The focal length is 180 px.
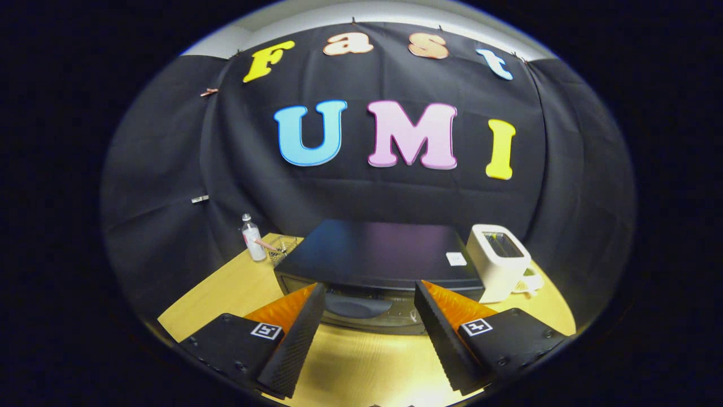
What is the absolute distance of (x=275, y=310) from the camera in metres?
0.090

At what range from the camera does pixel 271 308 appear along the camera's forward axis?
3.62 inches

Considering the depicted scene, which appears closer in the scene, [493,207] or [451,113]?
[451,113]

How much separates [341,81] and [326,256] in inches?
30.26

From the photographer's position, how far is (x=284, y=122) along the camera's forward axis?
65.4 centimetres

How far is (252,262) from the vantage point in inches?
21.05

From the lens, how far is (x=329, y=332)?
0.306m

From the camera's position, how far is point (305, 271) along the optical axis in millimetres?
260

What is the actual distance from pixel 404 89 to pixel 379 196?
1.763ft

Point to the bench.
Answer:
(361,362)

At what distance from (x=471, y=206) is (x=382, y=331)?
0.679m

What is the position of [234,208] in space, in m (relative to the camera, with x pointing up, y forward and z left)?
(0.016, 0.766, 0.671)

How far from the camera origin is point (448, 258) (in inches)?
11.26

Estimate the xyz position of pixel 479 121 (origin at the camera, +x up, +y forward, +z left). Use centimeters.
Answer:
(44.2, 59.5, -48.5)

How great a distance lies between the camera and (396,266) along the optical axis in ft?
0.894

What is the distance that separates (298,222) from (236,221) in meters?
0.364

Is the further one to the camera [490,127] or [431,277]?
[490,127]

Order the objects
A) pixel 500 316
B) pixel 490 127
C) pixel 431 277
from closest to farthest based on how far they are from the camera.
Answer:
1. pixel 500 316
2. pixel 431 277
3. pixel 490 127
